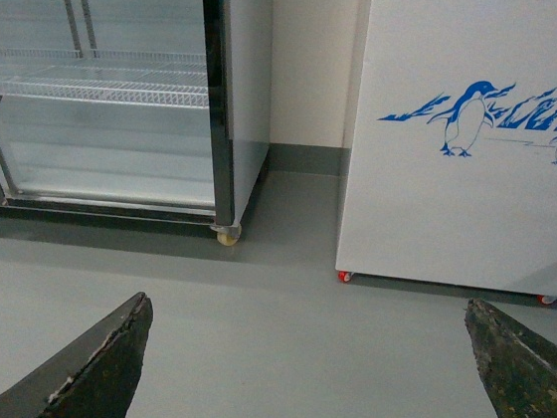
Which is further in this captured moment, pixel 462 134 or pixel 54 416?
pixel 462 134

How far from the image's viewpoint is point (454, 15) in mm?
561

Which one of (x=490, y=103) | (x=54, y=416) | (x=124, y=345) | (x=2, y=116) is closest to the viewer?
(x=54, y=416)

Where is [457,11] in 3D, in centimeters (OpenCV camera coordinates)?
(24.6, -27.2, 55.9)

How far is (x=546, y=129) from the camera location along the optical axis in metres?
0.620

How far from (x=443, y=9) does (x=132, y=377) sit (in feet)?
2.053

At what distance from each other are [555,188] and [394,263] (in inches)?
11.60

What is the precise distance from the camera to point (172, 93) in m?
0.774

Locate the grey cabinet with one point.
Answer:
(245, 82)

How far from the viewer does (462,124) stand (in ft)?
2.100

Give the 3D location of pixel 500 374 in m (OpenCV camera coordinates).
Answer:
(0.049, 0.036, 0.085)

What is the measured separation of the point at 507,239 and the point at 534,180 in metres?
0.117

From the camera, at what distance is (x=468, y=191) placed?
0.690 metres

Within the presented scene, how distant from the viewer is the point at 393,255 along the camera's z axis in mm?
769

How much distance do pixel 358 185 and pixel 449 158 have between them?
0.156 meters

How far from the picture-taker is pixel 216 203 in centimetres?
78.7

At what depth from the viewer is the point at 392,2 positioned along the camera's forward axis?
0.577m
